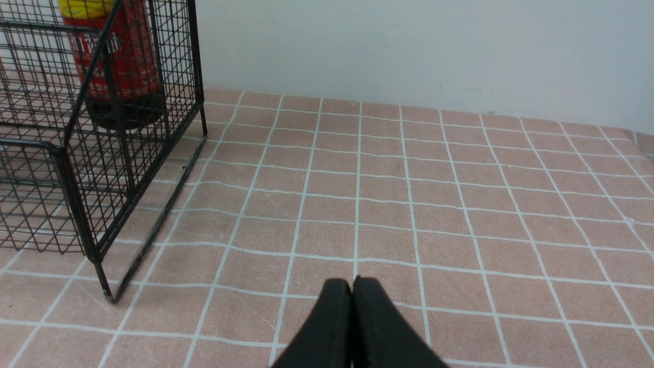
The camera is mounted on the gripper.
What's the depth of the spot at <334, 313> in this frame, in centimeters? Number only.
9.5

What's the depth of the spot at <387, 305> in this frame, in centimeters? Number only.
9.8

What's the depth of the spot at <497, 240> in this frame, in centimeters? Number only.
38.8

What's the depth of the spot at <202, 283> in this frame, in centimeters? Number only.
32.7

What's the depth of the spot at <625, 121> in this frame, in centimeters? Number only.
59.8

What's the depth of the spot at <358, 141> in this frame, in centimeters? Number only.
51.5

